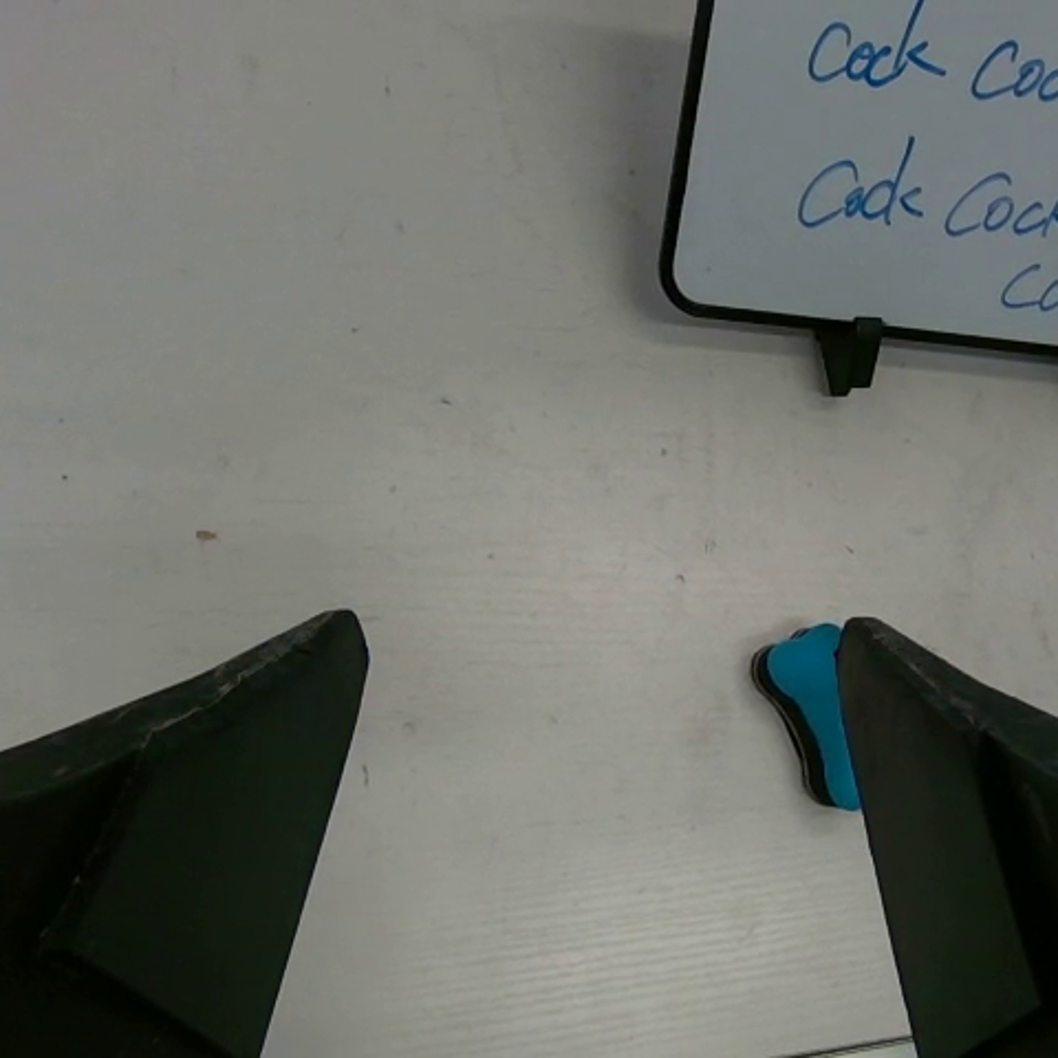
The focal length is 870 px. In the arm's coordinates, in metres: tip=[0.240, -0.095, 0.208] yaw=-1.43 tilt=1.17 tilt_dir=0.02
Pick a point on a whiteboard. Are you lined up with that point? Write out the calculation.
Whiteboard: at (1028, 175)
Spot straight below the gripper: (476, 712)
Gap right in the picture ≈ 0.217 m
Gap up in the picture ≈ 0.229 m
Picture right, in the arm's axes = (cos(yaw), sin(yaw)) = (cos(-1.43), sin(-1.43)) = (0.140, -0.990)
Picture up, in the arm's axes = (-sin(yaw), cos(yaw)) = (0.990, 0.140)
Move = gap right · picture right + gap up · picture up = 0.217 · (0.140, -0.990) + 0.229 · (0.990, 0.140) = (0.257, -0.183) m
Goal = tip + move = (0.240, -0.095) + (0.257, -0.183) = (0.497, -0.278) m
Length of the move = √(0.257² + (-0.183)²) = 0.315 m
Lined up (within 0.02 m)? 0.315 ≥ 0.02, so no
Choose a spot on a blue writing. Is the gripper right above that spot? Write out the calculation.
Blue writing: at (1037, 82)
Spot straight below the gripper: (476, 712)
Gap right in the picture ≈ 0.208 m
Gap up in the picture ≈ 0.254 m
Picture right, in the arm's axes = (cos(yaw), sin(yaw)) = (cos(-1.43), sin(-1.43)) = (0.140, -0.990)
Picture up, in the arm's axes = (-sin(yaw), cos(yaw)) = (0.990, 0.140)
Move = gap right · picture right + gap up · picture up = 0.208 · (0.140, -0.990) + 0.254 · (0.990, 0.140) = (0.281, -0.170) m
Goal = tip + move = (0.240, -0.095) + (0.281, -0.170) = (0.521, -0.265) m
Length of the move = √(0.281² + (-0.170)²) = 0.328 m
Lined up (within 0.02 m)? 0.328 ≥ 0.02, so no
